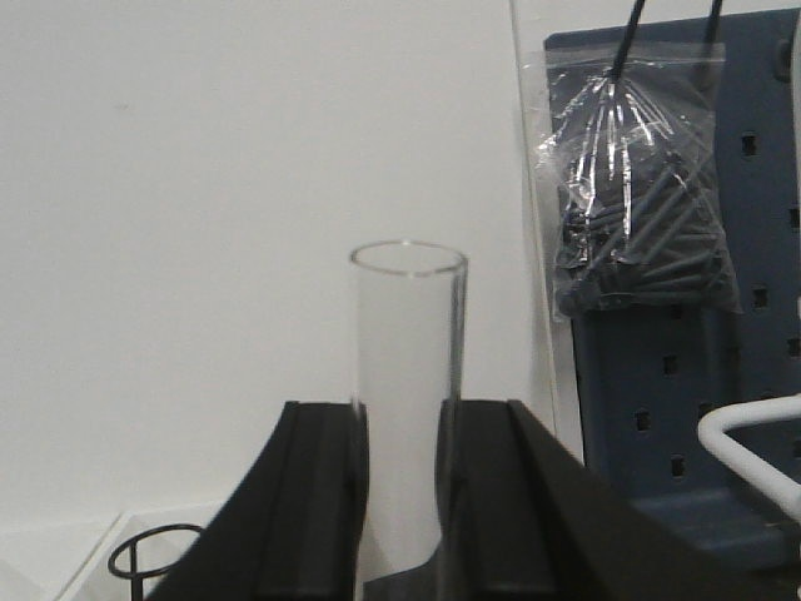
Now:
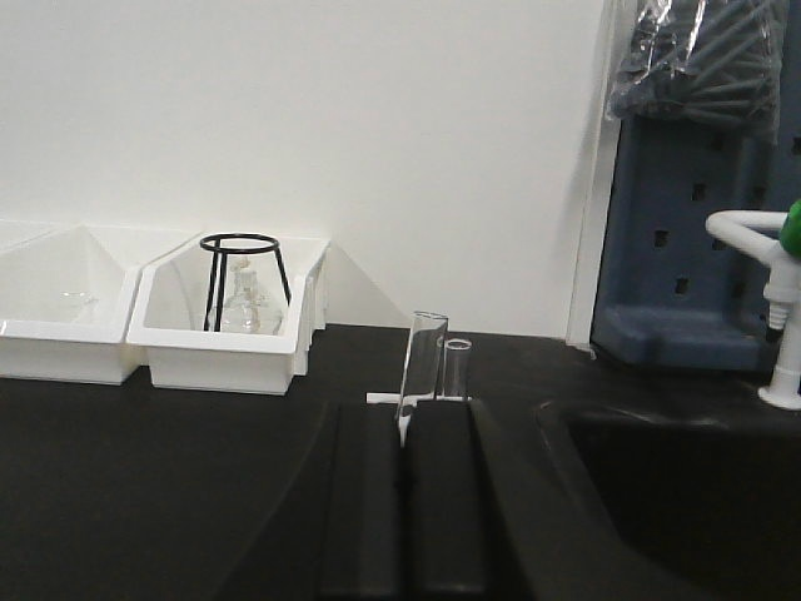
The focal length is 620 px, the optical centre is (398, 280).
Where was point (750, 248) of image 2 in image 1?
[767, 488]
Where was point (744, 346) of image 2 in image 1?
[766, 540]
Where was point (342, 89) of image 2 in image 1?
[261, 326]
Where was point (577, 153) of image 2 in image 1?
[531, 343]
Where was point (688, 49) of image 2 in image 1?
[625, 237]
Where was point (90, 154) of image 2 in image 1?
out of view
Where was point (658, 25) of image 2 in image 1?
[588, 218]
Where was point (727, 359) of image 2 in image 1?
[753, 559]
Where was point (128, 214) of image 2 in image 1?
[32, 513]
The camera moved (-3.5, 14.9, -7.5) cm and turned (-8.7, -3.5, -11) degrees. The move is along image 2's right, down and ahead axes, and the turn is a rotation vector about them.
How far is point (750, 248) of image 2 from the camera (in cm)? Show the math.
Match in image 1: (767, 488)
Lens distortion: small
Corrected for the turn = (767, 488) rotated by (8.7, 3.5, 11) degrees = (763, 462)
Disparity in y = 462 - 248 = 214 px
Pixels from centre = 462 - 280 = 182 px
Depth = (focal length × move down - pixels from centre × move ahead) / disparity = (620 × 14.9 - 182 × (-7.5)) / 214 = (9238 - (-1365)) / 214 = 10603 / 214 = 49.5 cm
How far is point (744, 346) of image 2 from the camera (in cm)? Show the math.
Match in image 1: (766, 540)
Lens distortion: small
Corrected for the turn = (766, 540) rotated by (8.7, 3.5, 11) degrees = (748, 509)
Disparity in y = 509 - 346 = 163 px
Pixels from centre = 509 - 280 = 229 px
Depth = (focal length × move down - pixels from centre × move ahead) / disparity = (620 × 14.9 - 229 × (-7.5)) / 163 = (9238 - (-1717.5)) / 163 = 10955.5 / 163 = 67.2 cm
